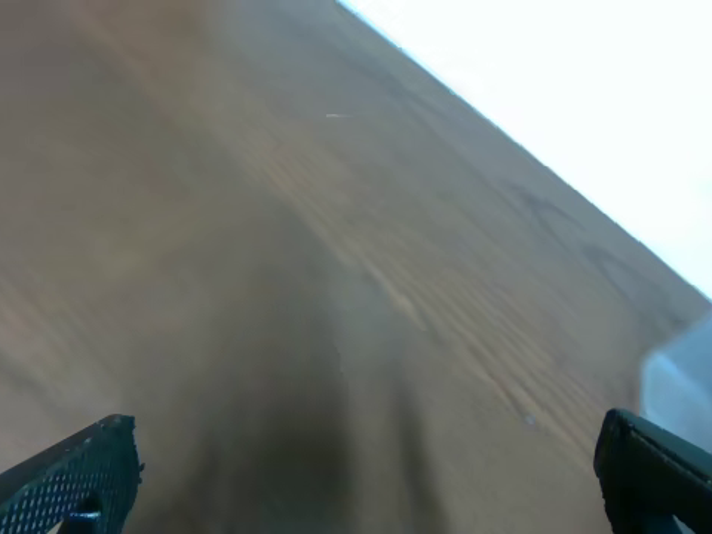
The scene depth at the spot at pixel (659, 285) is 52.6 centimeters.
The scene depth at the spot at pixel (344, 246) is 34.6 centimeters.
The scene depth at the spot at pixel (205, 107) is 37.1 centimeters.
